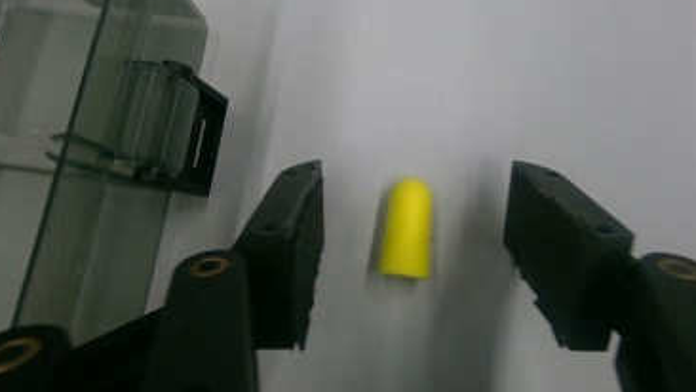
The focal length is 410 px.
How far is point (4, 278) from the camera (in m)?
0.11
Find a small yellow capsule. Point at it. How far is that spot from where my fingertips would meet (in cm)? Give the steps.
Where the fingertips would meet: at (415, 195), depth: about 11.4 cm
Small yellow capsule: at (406, 233), depth: about 10.0 cm
Ahead = object depth - fingertip depth = 10.0 - 11.4 = -1.4 cm
Right of the fingertips: about -0.3 cm
Down from the fingertips: about 0.8 cm
Distance = sqrt(ahead^2 + right^2 + down^2) = sqrt((-1.4)^2 + (-0.3)^2 + 0.8^2) = 1.6 cm
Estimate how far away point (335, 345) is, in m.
0.11
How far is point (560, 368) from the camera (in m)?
0.11
